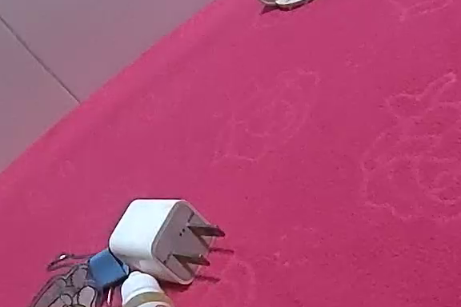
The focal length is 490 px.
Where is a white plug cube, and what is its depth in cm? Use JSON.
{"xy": [162, 237], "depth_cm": 17.9}
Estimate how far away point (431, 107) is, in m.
0.165
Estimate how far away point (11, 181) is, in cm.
41.9
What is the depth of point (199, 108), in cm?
28.1
